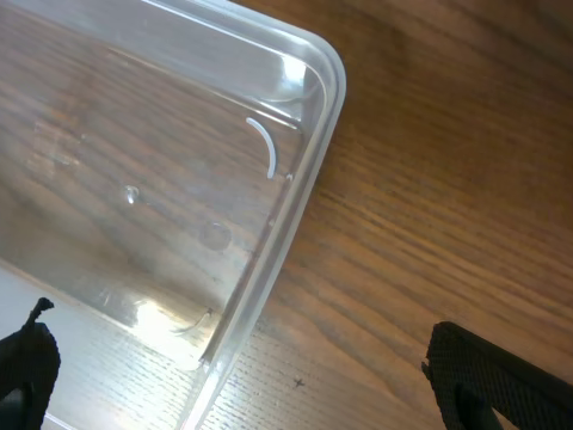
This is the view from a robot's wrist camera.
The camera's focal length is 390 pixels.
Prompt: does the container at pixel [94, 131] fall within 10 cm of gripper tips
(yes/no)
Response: No

